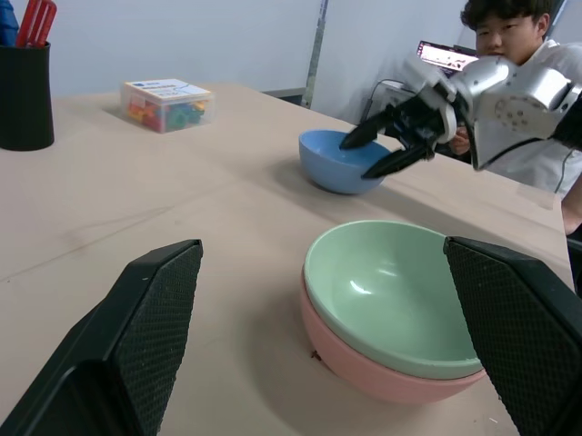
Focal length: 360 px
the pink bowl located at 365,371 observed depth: 19 centimeters
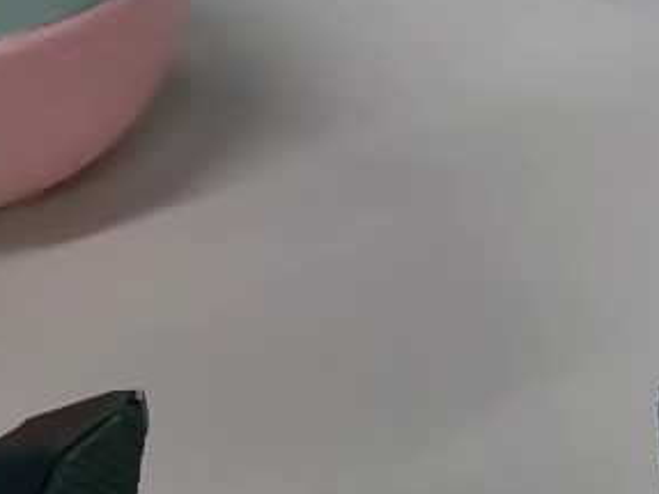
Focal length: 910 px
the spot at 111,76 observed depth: 21 centimeters
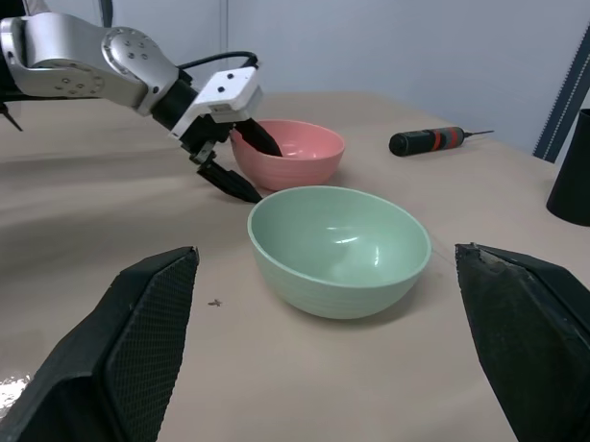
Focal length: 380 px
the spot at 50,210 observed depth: 36 centimeters
